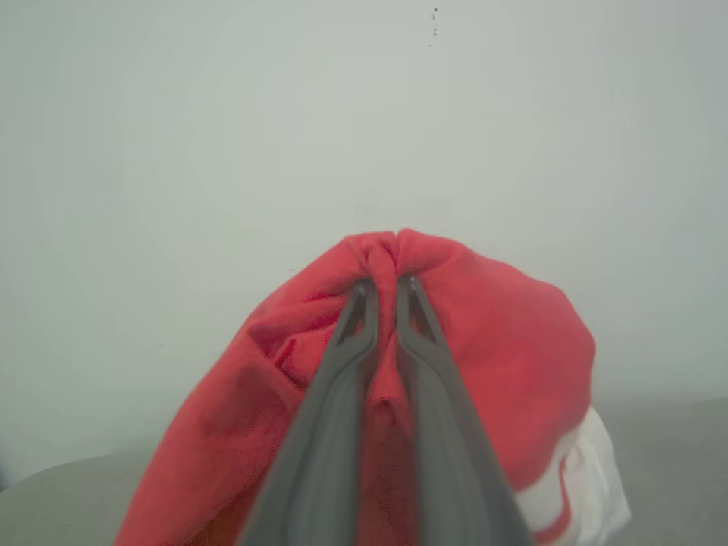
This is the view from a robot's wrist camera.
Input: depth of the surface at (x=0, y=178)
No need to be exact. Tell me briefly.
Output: Close to 52 cm.
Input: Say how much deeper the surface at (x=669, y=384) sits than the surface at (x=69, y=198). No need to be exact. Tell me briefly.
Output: Close to 12 cm.
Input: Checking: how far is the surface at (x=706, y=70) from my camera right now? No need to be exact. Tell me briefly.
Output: About 50 cm from the camera.
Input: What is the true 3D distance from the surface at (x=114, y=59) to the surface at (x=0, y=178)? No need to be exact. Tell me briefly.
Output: Best guess: 23 cm.
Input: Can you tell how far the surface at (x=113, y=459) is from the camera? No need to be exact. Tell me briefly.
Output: Roughly 45 cm from the viewpoint.
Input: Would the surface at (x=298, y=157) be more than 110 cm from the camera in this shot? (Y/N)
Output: N
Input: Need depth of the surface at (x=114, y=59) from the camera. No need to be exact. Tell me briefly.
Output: It's 48 cm away.
